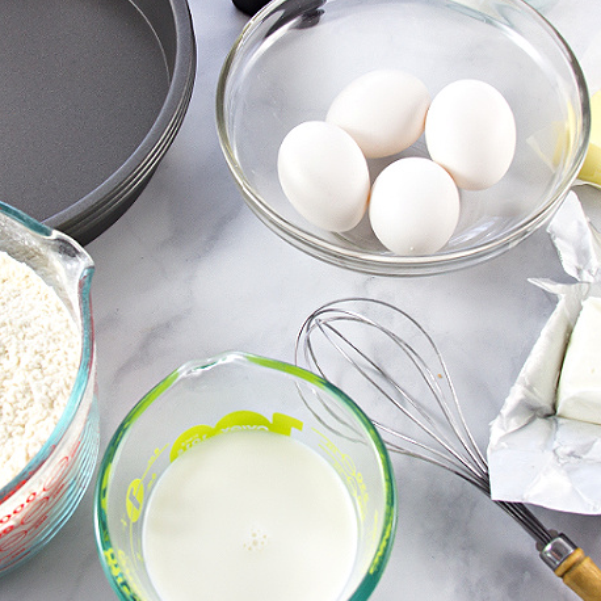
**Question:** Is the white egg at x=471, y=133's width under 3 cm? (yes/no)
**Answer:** no

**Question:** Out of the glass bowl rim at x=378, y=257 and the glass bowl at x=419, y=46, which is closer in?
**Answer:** the glass bowl rim

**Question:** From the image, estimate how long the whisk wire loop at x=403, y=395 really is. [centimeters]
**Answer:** 15 cm

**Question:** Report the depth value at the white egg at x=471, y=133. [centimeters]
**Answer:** 54 cm

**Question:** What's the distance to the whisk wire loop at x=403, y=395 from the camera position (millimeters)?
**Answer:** 552 mm

